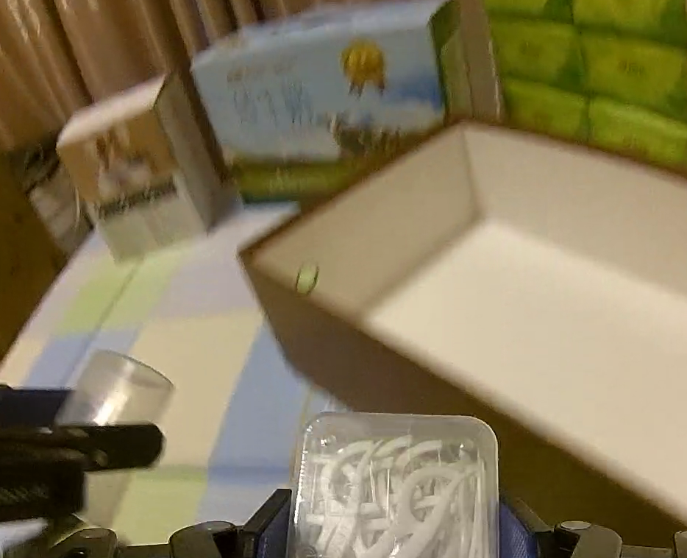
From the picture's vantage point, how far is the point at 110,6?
4.404ft

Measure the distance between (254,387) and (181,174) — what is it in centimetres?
29.4

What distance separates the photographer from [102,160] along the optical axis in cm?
58.3

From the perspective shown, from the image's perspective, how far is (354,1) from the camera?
50.59 inches

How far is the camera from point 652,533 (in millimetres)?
173

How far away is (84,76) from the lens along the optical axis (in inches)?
57.55

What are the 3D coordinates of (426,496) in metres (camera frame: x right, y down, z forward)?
(0.018, 0.048, 0.113)

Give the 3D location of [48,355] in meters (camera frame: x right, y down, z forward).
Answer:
(-0.338, 0.075, 0.560)

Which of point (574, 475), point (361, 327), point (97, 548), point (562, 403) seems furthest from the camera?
point (562, 403)

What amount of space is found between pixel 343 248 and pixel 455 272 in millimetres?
110

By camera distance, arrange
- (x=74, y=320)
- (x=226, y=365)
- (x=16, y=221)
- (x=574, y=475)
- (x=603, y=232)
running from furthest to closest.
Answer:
(x=16, y=221) → (x=74, y=320) → (x=226, y=365) → (x=603, y=232) → (x=574, y=475)

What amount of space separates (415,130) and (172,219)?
302mm

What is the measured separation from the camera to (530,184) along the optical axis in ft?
1.49

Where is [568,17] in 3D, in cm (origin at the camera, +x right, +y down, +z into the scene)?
(21.8, -27.6, 48.2)

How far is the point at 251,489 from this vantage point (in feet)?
1.18

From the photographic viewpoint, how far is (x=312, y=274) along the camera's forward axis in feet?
1.39

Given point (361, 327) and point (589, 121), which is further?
point (589, 121)

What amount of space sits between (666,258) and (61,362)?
0.59 meters

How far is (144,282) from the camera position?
61.9 cm

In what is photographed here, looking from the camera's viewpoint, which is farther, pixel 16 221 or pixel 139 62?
pixel 139 62

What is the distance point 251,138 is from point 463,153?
0.818 feet

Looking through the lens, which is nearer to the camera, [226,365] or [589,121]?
[226,365]

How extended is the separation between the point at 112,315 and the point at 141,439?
0.44m
